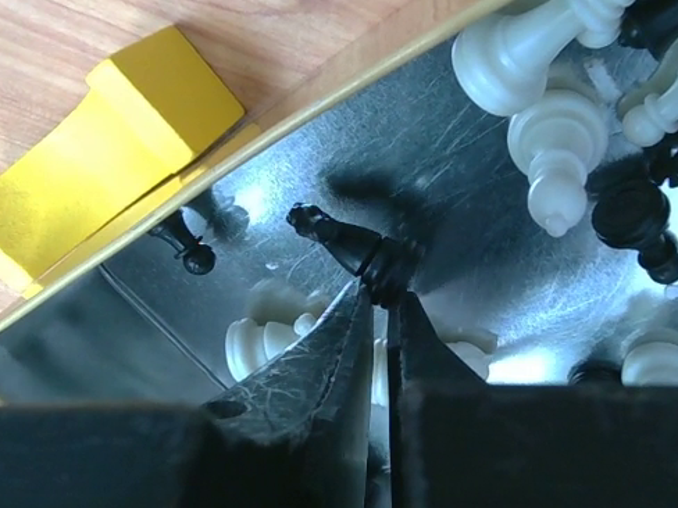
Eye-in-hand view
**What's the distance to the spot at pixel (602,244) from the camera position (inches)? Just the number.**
5.2

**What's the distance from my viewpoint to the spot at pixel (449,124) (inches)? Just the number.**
5.0

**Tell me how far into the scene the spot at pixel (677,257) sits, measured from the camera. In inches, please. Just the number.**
4.8

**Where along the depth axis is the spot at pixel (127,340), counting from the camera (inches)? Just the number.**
7.1

